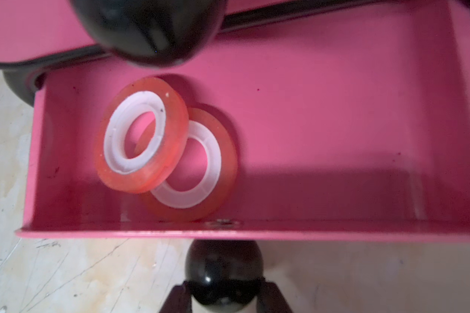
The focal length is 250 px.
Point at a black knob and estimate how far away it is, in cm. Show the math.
Pixel: (223, 264)
Edge pixels: (185, 276), (262, 277)
Apparent size = sqrt((262 - 185)**2 + (277 - 276)**2) = 77 px
Actual size ~ 2.8 cm
Distance = focal length * actual size / apparent size = 250 * 2.8 / 77 = 9.1 cm
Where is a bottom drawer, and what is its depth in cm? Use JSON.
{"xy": [347, 97], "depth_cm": 10.7}
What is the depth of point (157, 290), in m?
0.128
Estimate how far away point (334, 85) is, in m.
0.109
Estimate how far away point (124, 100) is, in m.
0.116
